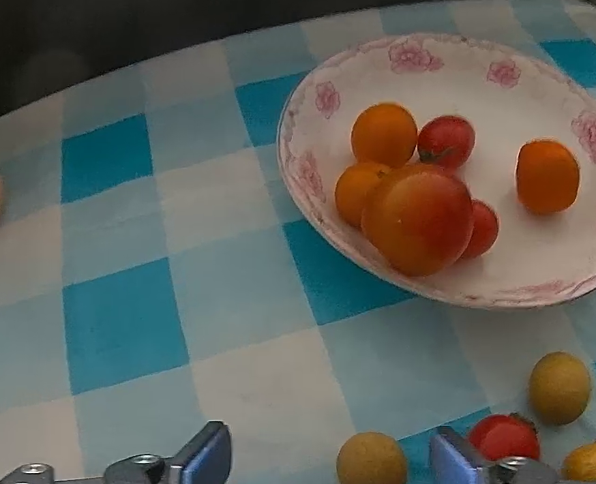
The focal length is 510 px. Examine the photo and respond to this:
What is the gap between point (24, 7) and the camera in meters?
0.257

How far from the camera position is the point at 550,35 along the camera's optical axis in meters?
0.342

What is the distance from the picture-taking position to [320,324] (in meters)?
0.215

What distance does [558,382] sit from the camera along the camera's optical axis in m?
0.174

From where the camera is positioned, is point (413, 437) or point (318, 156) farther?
point (318, 156)

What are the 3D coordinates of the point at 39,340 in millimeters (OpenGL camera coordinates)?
(-122, -42, -215)

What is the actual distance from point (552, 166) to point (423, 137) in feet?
0.209

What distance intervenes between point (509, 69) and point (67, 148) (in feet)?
0.881

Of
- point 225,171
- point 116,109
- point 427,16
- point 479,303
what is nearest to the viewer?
point 479,303

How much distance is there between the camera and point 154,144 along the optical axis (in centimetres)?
28.6

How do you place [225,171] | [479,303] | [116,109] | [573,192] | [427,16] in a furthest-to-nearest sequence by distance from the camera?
[427,16] → [116,109] → [225,171] → [573,192] → [479,303]

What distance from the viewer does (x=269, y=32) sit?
33.3 centimetres

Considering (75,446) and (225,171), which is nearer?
(75,446)

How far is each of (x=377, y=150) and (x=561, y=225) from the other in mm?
98

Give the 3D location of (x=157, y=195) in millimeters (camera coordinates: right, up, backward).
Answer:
(-74, 26, -262)

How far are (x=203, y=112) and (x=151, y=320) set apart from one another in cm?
13.8

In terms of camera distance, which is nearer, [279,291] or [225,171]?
[279,291]

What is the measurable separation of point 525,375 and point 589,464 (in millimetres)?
52

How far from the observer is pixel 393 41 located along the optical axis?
281 mm

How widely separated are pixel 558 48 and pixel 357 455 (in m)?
0.331

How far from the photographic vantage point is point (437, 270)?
187mm

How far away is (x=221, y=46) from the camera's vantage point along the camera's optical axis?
0.329 m

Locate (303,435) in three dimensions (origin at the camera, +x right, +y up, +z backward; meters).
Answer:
(0.001, -0.074, -0.188)
